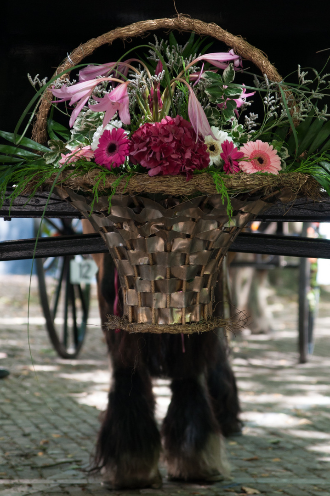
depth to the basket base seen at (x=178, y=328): 164.5 centimeters
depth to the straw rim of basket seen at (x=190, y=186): 154.7 centimeters
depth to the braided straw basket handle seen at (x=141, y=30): 172.4 centimeters
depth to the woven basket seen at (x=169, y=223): 160.5 centimeters
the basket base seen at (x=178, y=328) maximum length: 28.7 centimeters
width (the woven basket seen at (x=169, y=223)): 62.8 centimeters
